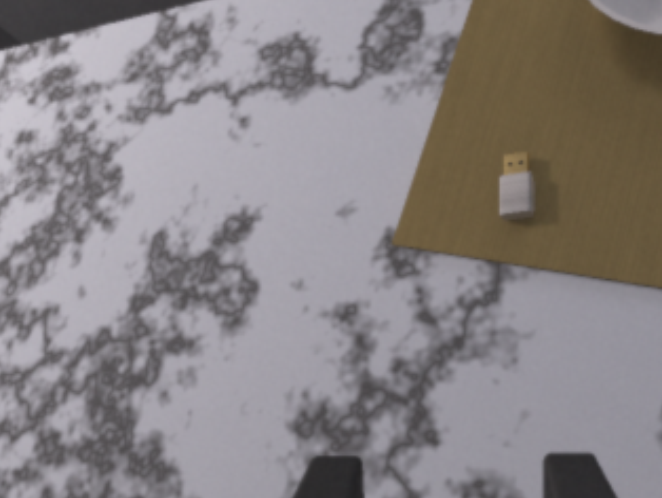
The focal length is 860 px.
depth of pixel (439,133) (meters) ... 0.449
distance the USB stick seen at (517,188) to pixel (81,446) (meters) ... 0.270
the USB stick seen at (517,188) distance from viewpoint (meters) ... 0.407
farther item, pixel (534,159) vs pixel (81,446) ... pixel (81,446)
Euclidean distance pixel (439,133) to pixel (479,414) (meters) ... 0.151
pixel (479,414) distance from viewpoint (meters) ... 0.382
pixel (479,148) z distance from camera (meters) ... 0.434
